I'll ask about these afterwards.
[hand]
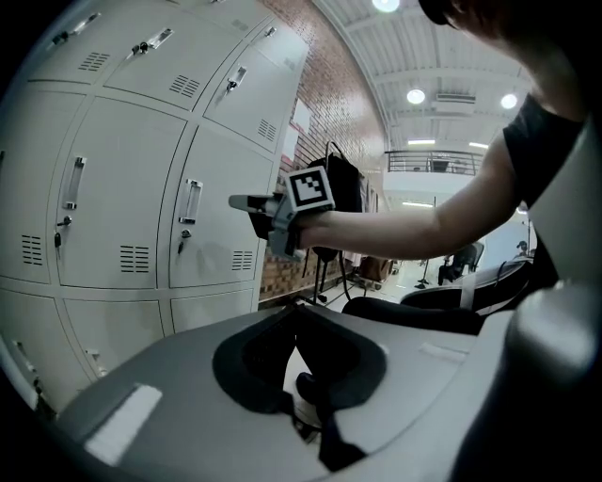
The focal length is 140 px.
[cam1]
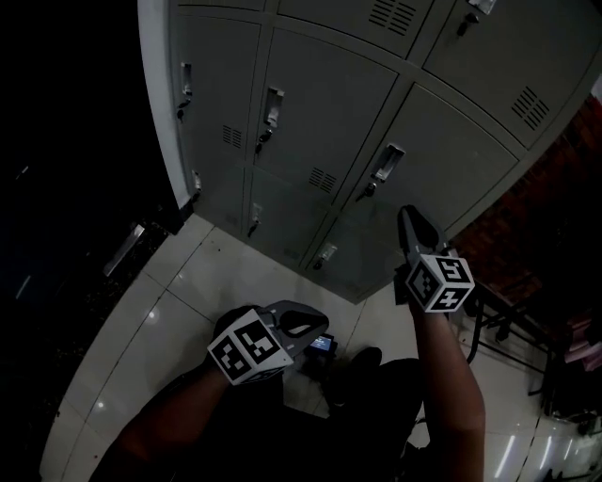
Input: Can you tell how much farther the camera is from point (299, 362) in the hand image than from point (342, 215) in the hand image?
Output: 589 millimeters
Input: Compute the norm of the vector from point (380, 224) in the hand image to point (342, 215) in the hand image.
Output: 61 millimeters
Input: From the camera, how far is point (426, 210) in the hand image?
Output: 187 millimeters
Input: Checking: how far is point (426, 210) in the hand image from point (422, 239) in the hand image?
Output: 49 millimeters
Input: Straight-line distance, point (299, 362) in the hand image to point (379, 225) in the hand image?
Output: 1063 millimeters
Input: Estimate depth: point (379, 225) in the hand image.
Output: 204 millimeters
